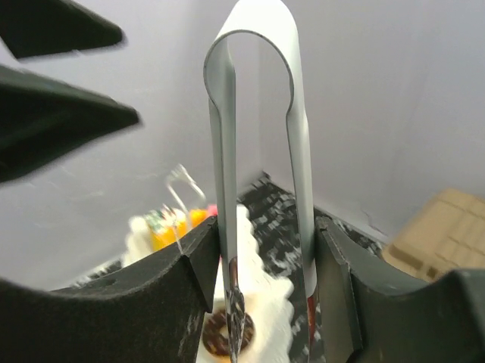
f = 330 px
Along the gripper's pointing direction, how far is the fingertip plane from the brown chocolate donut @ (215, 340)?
27mm
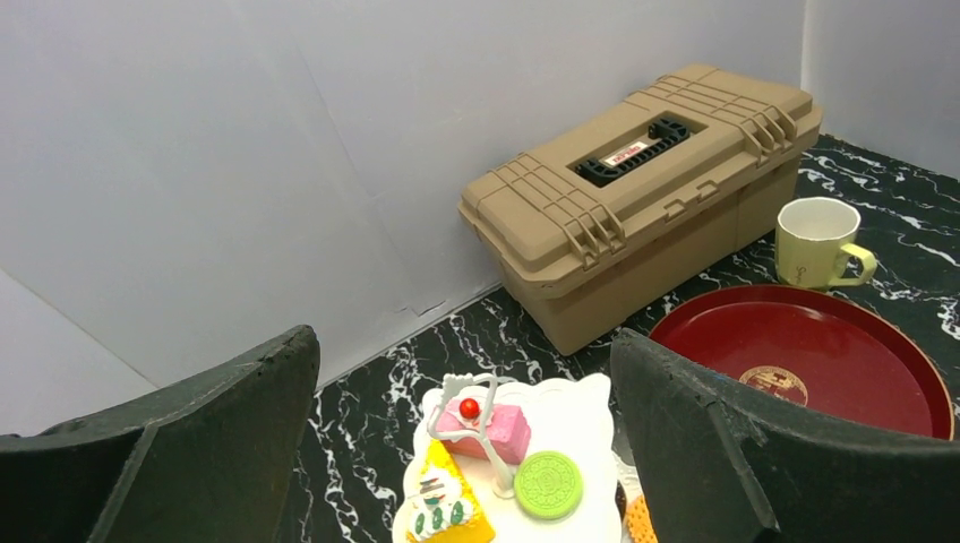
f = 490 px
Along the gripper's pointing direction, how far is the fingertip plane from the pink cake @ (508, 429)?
47mm
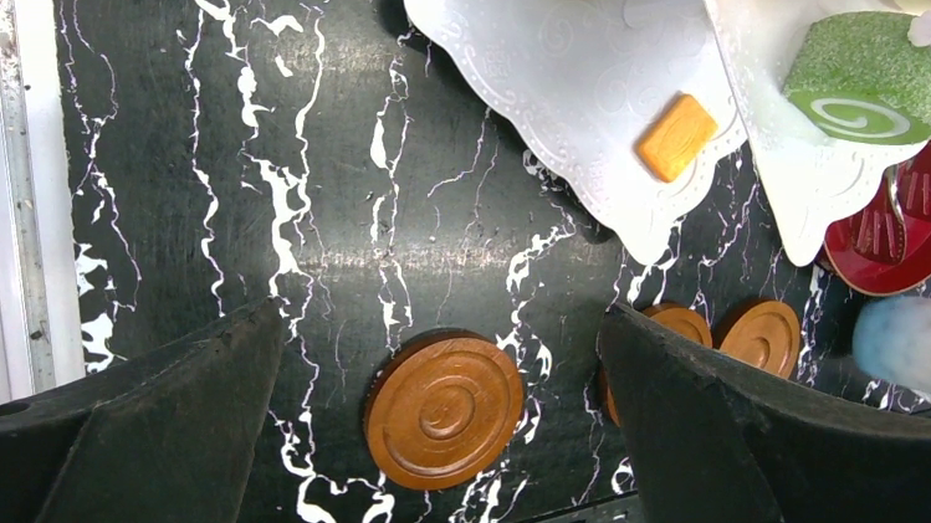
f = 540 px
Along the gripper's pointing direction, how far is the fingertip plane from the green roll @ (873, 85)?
95mm
